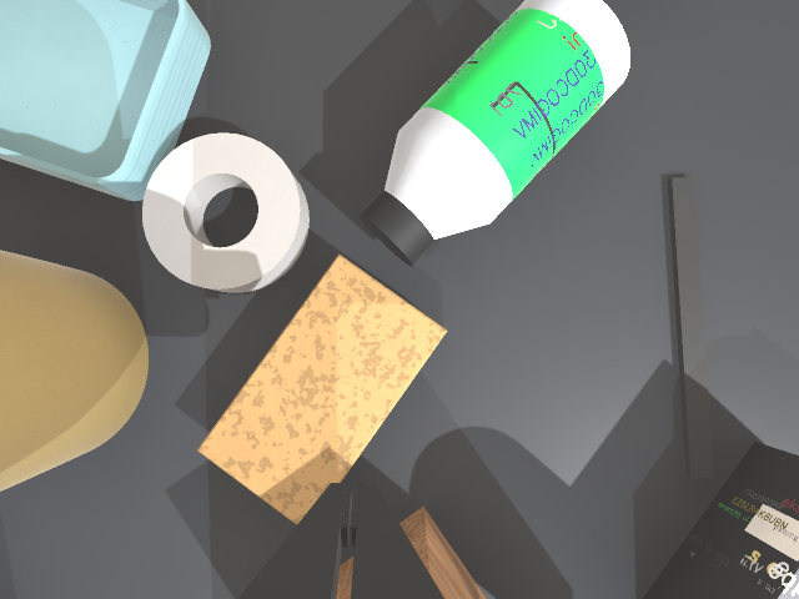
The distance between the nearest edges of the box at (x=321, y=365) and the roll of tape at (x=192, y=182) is 2 cm.
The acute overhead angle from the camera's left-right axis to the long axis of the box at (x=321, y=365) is 55 degrees.
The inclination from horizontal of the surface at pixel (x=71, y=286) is 88 degrees.
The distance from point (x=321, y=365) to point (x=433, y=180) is 9 cm.
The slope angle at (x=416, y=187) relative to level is 31 degrees.
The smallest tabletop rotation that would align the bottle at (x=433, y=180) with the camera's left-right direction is 47 degrees.
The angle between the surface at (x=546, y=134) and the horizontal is 47 degrees.
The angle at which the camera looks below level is 86 degrees.
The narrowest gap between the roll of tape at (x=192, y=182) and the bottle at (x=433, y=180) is 3 cm.
